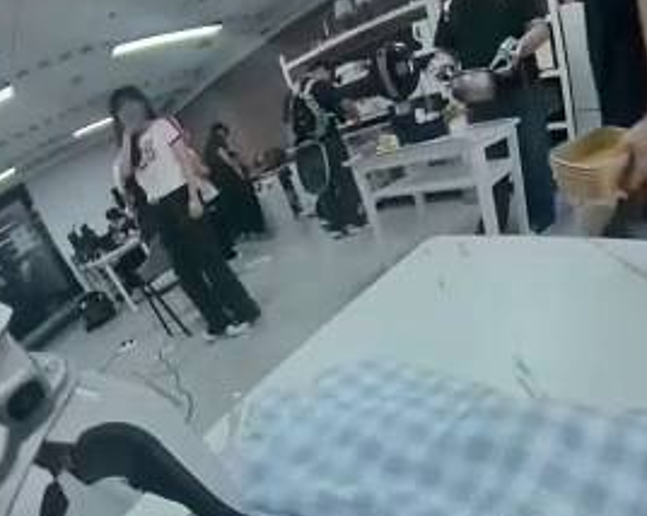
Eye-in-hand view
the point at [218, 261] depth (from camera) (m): 2.48
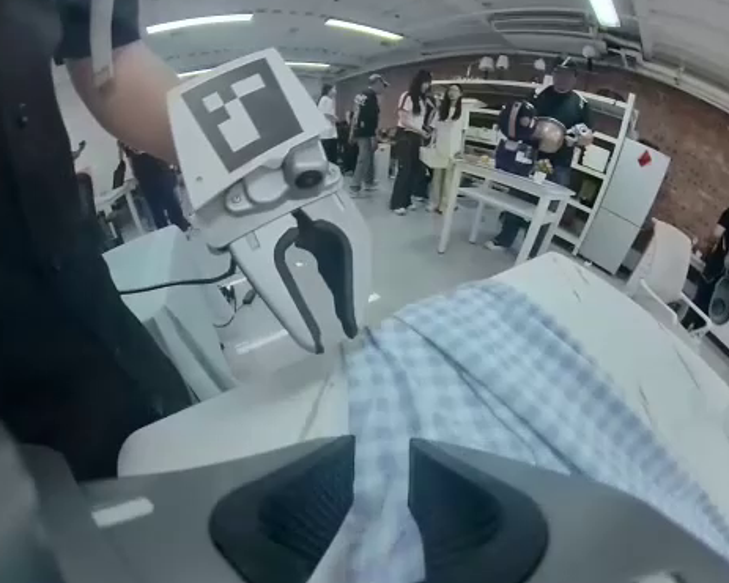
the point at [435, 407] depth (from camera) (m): 0.16
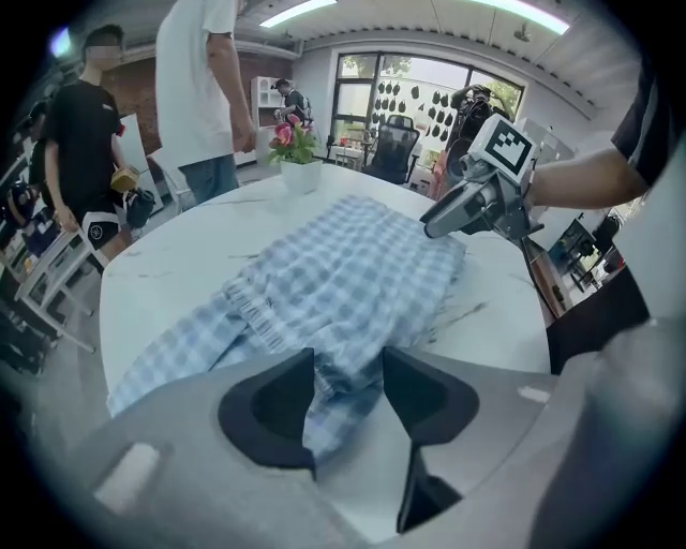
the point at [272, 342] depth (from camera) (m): 0.13
